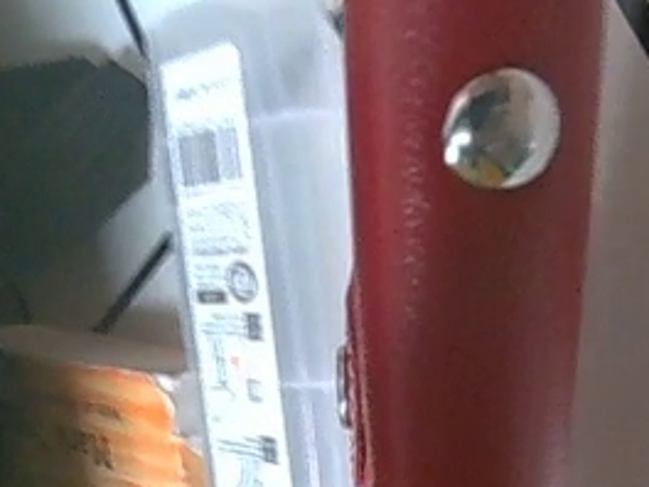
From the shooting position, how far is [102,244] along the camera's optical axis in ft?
0.814

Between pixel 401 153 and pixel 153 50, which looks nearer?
pixel 401 153

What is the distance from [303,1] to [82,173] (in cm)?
8.6

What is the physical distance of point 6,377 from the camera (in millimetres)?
219

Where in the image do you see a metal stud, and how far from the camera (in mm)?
[502,131], 48 mm

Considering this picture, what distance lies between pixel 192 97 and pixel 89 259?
0.091m

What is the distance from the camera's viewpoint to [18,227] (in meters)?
0.239

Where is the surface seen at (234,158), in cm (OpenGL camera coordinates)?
(-1.4, 1.3, -16.6)

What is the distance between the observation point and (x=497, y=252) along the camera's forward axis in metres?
0.050

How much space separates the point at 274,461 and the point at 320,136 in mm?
56

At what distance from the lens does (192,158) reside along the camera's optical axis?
177mm

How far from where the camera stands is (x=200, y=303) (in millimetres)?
181

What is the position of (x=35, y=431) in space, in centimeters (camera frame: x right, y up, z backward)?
(-6.9, -4.6, -23.8)

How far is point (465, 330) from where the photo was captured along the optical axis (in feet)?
0.168

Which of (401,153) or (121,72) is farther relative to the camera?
(121,72)

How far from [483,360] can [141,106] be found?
0.182 meters

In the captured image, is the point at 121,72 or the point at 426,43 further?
the point at 121,72

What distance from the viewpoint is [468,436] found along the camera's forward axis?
53mm
